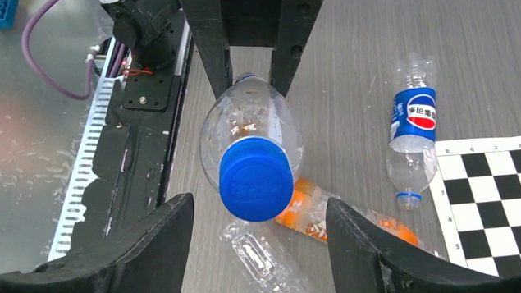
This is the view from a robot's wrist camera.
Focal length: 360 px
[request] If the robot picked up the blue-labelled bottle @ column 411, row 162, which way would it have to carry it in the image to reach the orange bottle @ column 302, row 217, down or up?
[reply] down
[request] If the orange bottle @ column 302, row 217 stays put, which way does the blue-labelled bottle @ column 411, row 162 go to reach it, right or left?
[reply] left
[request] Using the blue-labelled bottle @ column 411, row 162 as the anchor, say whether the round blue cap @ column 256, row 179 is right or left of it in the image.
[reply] left
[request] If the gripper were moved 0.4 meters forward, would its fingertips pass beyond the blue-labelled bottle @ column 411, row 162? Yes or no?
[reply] Yes.
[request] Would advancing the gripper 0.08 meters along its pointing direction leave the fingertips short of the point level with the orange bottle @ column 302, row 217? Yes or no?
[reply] Yes.
